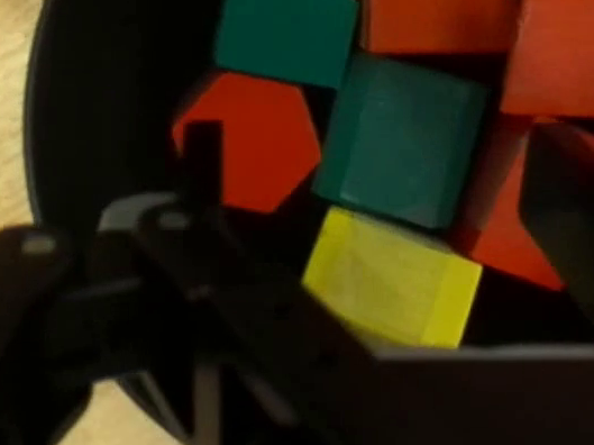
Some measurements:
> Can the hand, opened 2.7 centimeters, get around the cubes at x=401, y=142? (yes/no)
no
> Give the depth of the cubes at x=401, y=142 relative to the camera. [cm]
Depth: 21.1 centimeters.
